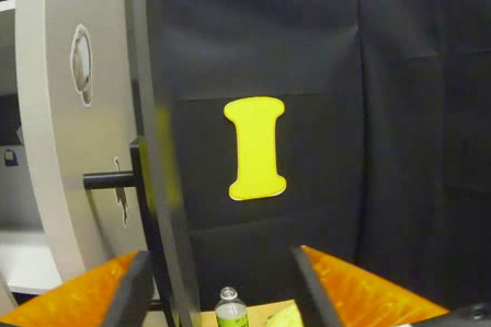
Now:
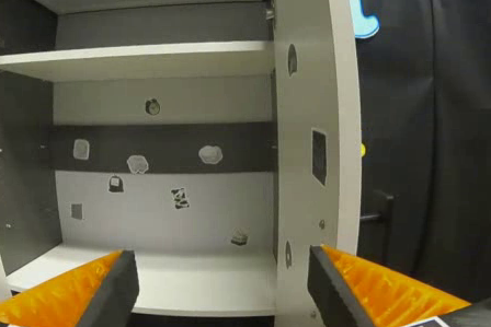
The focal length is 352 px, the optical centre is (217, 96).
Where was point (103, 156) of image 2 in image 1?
out of view
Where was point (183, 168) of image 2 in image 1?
hidden
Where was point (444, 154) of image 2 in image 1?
[376, 110]
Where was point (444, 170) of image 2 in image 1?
[378, 127]
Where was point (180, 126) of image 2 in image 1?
hidden
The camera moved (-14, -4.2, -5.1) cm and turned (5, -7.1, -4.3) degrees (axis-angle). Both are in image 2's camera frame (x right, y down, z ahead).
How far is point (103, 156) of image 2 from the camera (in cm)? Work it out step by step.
Same point in image 1: out of view, so can't triangulate
Depth by eye ≈ 70.4 cm
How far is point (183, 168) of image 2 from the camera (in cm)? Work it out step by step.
Same point in image 1: hidden, so can't triangulate
Depth by eye ≈ 71.2 cm
